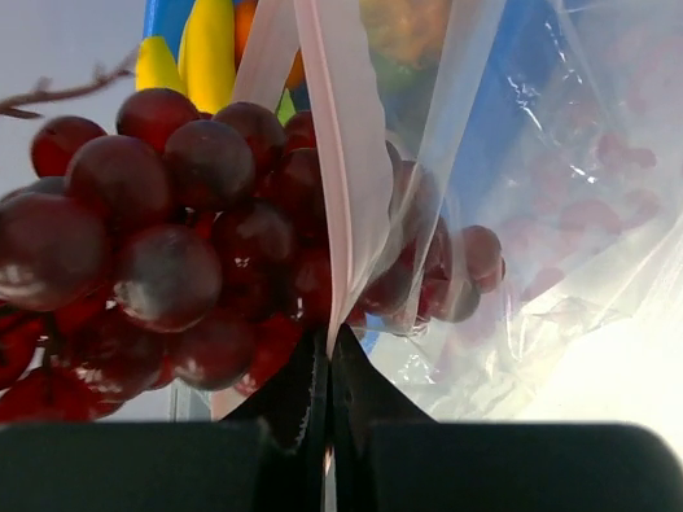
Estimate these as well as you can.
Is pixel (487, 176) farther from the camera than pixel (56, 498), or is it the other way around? pixel (487, 176)
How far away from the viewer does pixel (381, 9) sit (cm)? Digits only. 27.2
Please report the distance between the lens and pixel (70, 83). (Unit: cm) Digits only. 51.1
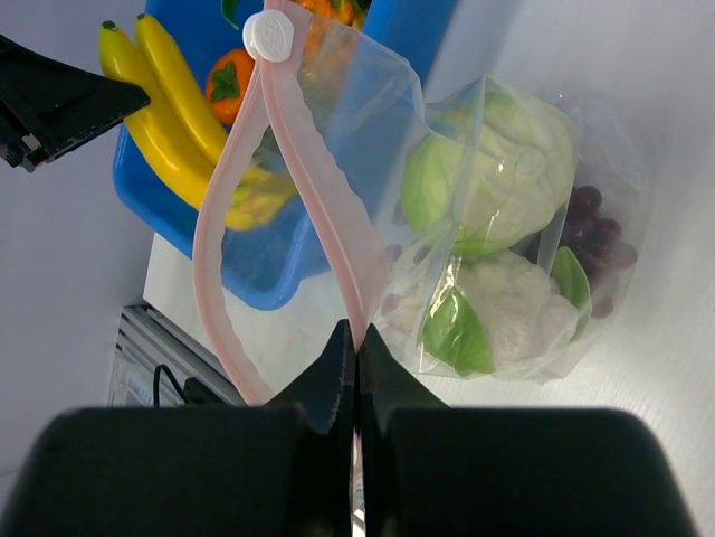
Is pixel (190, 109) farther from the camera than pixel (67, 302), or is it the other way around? pixel (67, 302)
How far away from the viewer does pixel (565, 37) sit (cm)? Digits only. 34.2
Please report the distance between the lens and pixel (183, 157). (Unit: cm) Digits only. 36.2
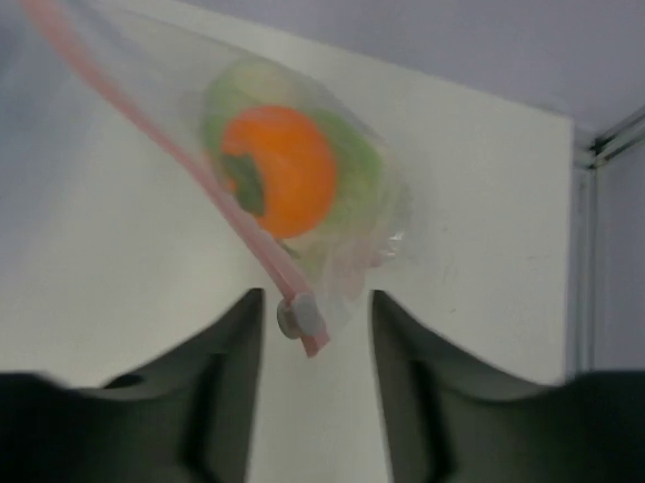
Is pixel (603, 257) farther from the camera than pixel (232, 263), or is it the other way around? pixel (603, 257)
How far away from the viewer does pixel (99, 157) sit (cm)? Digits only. 47.1
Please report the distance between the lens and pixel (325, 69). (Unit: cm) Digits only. 54.9
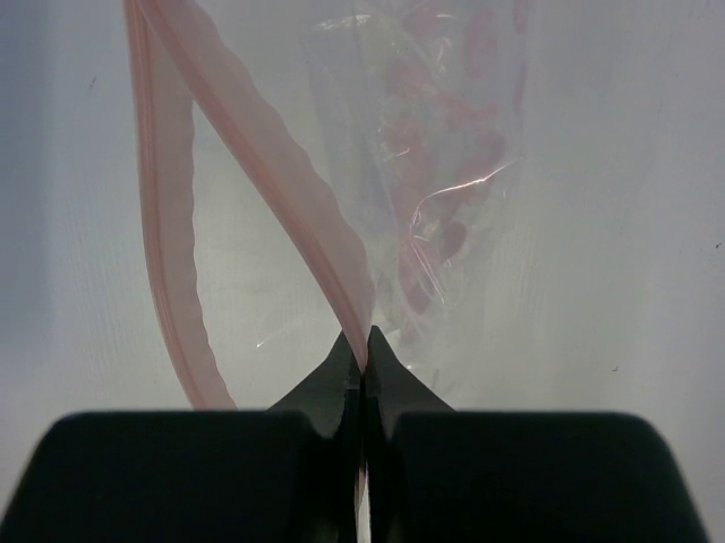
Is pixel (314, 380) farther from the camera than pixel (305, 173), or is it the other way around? pixel (305, 173)
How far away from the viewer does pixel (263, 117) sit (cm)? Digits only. 29.6
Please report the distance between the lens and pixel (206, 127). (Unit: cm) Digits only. 29.6
